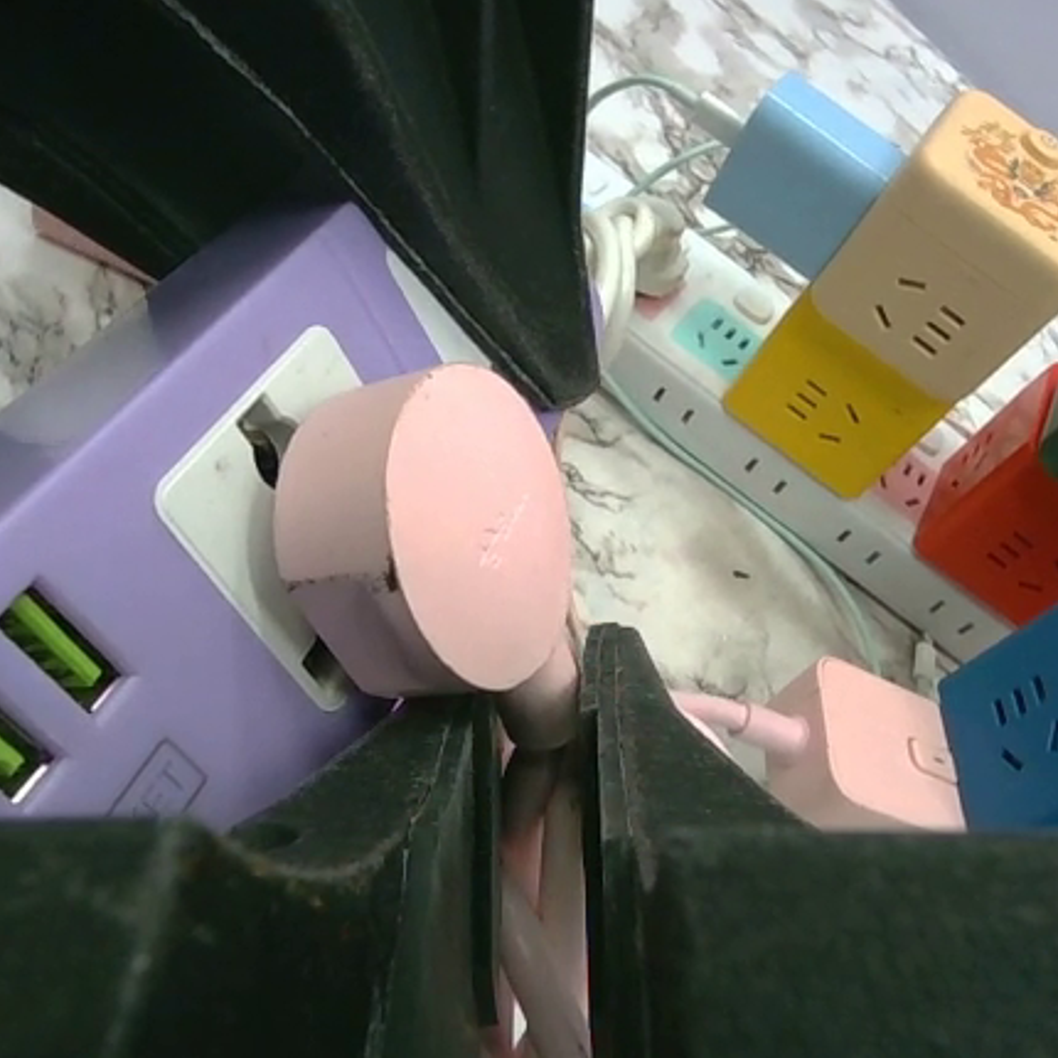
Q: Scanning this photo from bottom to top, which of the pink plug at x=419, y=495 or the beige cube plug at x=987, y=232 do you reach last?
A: the beige cube plug
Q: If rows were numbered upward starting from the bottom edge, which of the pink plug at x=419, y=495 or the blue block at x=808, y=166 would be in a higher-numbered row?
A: the blue block
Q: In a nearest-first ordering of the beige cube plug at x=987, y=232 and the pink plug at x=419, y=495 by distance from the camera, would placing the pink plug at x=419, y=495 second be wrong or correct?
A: wrong
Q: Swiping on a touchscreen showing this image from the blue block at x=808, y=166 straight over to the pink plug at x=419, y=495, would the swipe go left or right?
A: left
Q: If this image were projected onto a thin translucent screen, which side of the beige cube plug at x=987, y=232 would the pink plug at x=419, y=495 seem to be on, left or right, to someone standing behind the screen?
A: right
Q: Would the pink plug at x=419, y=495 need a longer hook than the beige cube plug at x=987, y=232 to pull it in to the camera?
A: no
